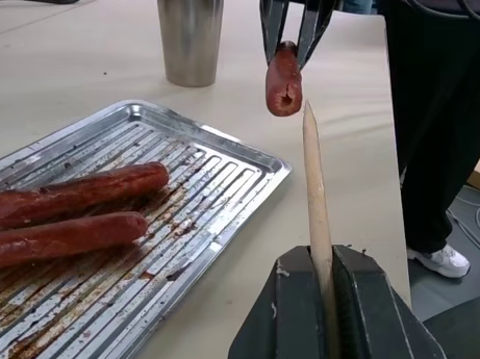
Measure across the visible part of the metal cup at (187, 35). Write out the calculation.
Physical size ~ 5.2 cm
Endpoints: (161, 35), (220, 35)
Size in the image = 220 - 161 = 59 px
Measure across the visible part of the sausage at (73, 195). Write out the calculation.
Physical size ~ 1.6 cm
Endpoints: (71, 181), (77, 211)
Size in the image = sqrt((77 - 71)**2 + (211 - 181)**2) = 31 px
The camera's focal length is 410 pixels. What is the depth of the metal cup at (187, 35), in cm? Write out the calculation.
Depth = focal length * physical size / size in the image = 410 * 5.2 / 59 = 36.1 cm
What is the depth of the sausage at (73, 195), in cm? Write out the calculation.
Depth = focal length * physical size / size in the image = 410 * 1.6 / 31 = 21.2 cm
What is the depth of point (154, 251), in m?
0.212
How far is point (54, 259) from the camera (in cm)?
19.7
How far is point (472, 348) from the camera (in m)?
0.387
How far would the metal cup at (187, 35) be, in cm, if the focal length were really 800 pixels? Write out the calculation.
Depth = focal length * physical size / size in the image = 800 * 5.2 / 59 = 70.5 cm
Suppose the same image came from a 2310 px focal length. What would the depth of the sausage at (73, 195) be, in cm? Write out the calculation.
Depth = focal length * physical size / size in the image = 2310 * 1.6 / 31 = 119.2 cm
